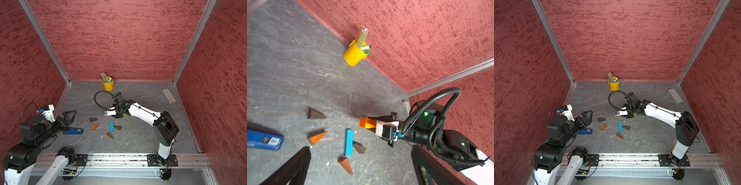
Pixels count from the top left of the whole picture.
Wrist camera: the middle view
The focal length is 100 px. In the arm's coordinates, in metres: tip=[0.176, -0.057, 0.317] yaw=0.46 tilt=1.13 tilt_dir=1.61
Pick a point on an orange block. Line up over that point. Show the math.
Orange block: at (367, 123)
Going straight down, the gripper lands at: (291, 152)
Offset right in the picture ≈ 0.181 m
Offset up in the picture ≈ 0.083 m
Picture right, in the arm's axes = (cos(yaw), sin(yaw)) = (cos(0.46), sin(0.46)) = (0.896, 0.444)
Picture up, in the arm's axes = (-sin(yaw), cos(yaw)) = (-0.444, 0.896)
Move = offset right × picture right + offset up × picture up = 0.181 × (0.896, 0.444) + 0.083 × (-0.444, 0.896) = (0.125, 0.155) m
Target = tip + move = (0.176, -0.057) + (0.125, 0.155) = (0.301, 0.098) m
Length of the move = √(0.125² + 0.155²) = 0.199 m
Lined up already (within 0.02 m)? 0.199 ≥ 0.02, so no
